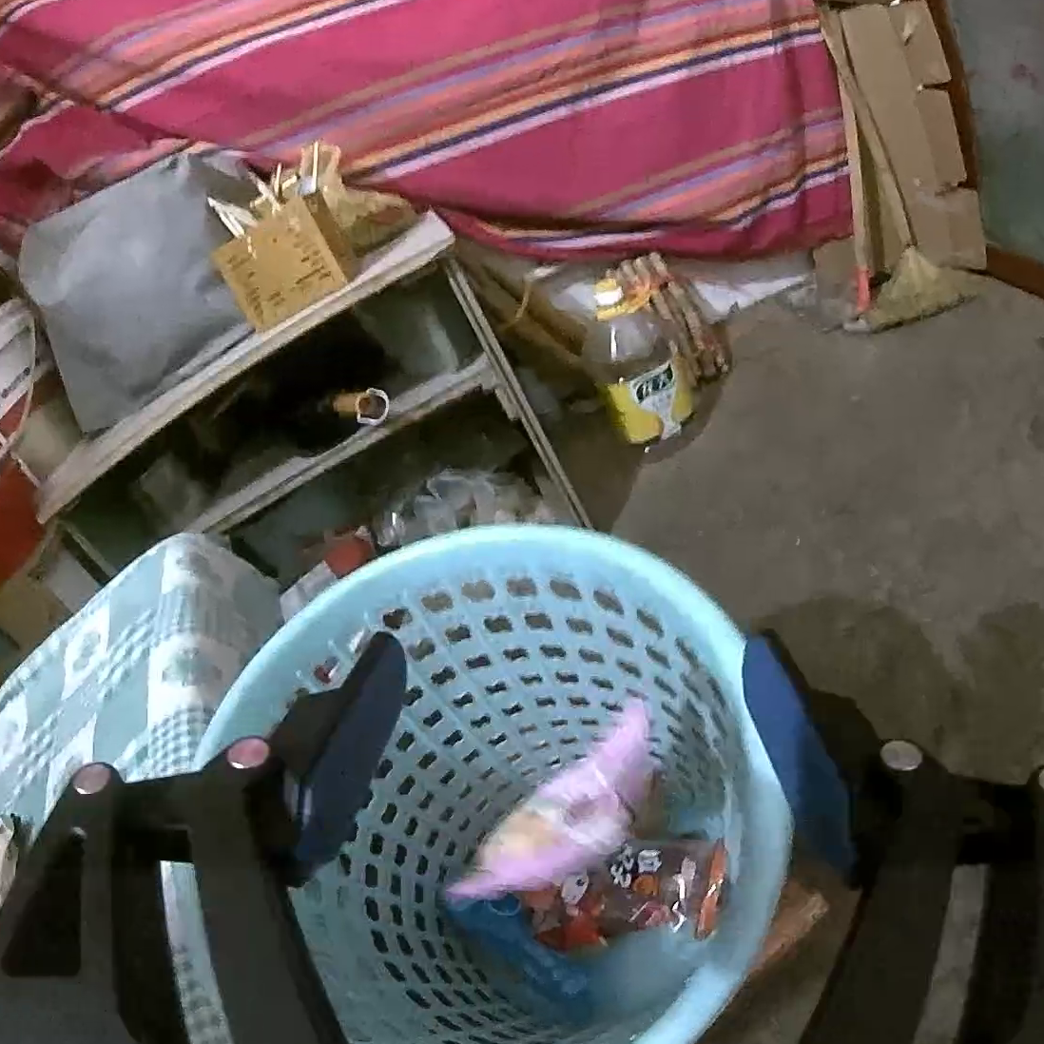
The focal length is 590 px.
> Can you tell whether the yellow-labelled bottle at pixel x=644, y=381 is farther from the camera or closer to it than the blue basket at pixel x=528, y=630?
farther
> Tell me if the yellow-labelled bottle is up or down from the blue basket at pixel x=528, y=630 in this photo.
up
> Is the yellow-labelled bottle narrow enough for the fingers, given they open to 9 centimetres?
no
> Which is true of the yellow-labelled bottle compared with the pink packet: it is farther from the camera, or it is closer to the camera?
farther
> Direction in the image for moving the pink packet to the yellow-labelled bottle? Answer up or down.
up
